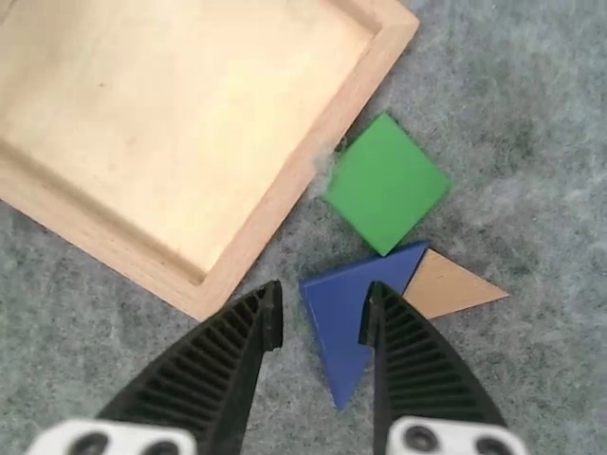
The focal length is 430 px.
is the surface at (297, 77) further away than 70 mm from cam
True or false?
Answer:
True
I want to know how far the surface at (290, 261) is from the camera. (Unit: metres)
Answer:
Looks like 0.156 m.
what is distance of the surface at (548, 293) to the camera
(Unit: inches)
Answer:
The depth is 6.6 in.
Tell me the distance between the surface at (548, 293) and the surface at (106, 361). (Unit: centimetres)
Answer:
About 16.6 cm, straight-line.
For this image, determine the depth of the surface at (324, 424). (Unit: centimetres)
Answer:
16.0 cm or so.
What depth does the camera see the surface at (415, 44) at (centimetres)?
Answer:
About 15.0 cm from the camera.
